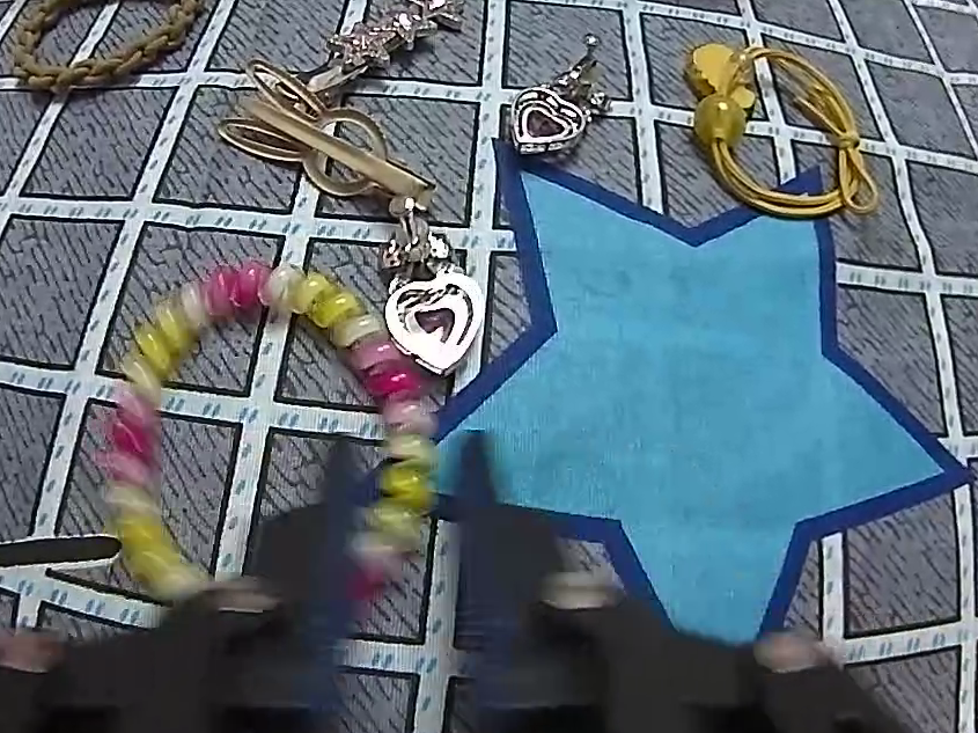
Before the grasp: does the heart pendant at (435,316) fit within a 30 mm grip aperture? -> yes
Between the blue star at (681,400) and the heart pendant at (435,316), how far is it (millimetres)? -> 53 mm
